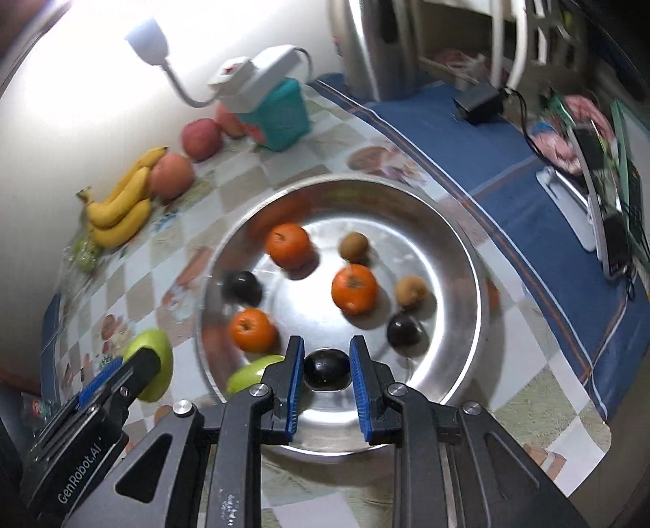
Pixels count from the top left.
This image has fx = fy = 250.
Query: Please tell me the depth of the dark plum at 327,369 as seen from the camera.
[A] 28 centimetres
[B] 11 centimetres
[C] 18 centimetres
Result: B
Query: Please tell me the depth of the spot at pixel 516,345 as seen from the camera.
[A] 28 centimetres
[B] 8 centimetres
[C] 15 centimetres
Result: C
Query: Please tell me the depth of the tray at 467,264 as seen from the camera.
[A] 78 centimetres
[B] 35 centimetres
[C] 171 centimetres
[D] 16 centimetres
Result: D
Query: Please tell me the depth of the spot at pixel 410,145 as seen from the camera.
[A] 26 centimetres
[B] 14 centimetres
Result: A
Query: Please tell me the depth of the spot at pixel 401,417 as seen from the camera.
[A] 1 centimetre
[B] 2 centimetres
[C] 6 centimetres
[D] 3 centimetres
Result: C
Query: Please tell me the depth of the spot at pixel 505,257 as seen from the camera.
[A] 32 centimetres
[B] 18 centimetres
Result: B
